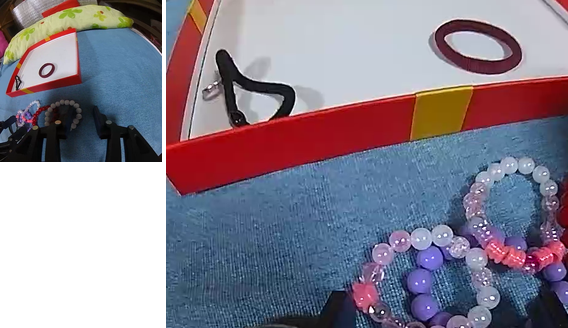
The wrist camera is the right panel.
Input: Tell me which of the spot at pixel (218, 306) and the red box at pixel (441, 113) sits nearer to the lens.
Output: The spot at pixel (218, 306)
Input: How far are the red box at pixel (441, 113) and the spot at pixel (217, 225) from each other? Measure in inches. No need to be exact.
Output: 4 inches
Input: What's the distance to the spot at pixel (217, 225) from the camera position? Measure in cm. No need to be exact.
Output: 15 centimetres
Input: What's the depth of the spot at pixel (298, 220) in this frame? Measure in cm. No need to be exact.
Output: 15 centimetres
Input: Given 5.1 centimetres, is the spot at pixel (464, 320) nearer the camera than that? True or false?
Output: False
